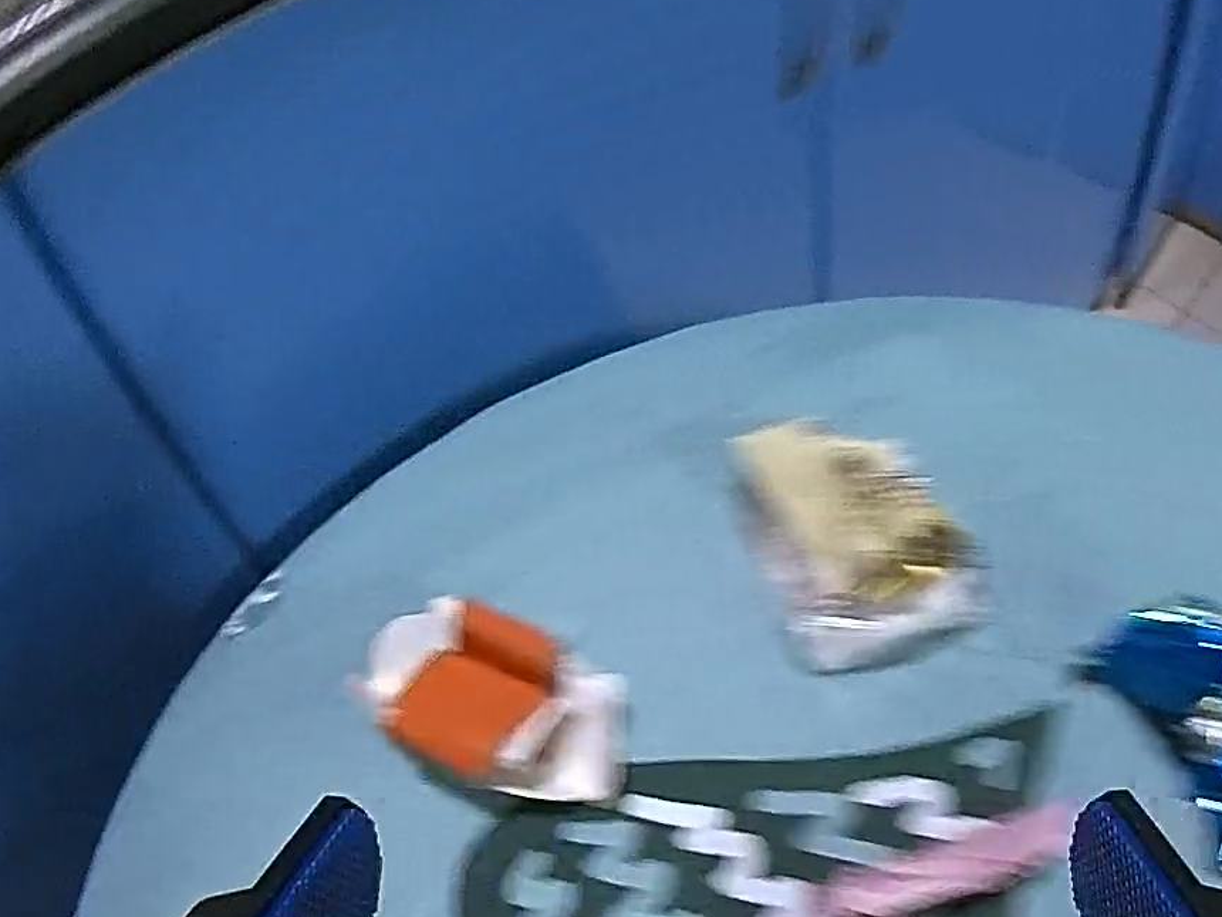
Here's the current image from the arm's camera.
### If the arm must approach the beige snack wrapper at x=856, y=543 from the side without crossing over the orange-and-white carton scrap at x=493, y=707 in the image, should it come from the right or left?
right

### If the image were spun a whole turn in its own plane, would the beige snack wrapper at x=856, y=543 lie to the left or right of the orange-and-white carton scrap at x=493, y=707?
right

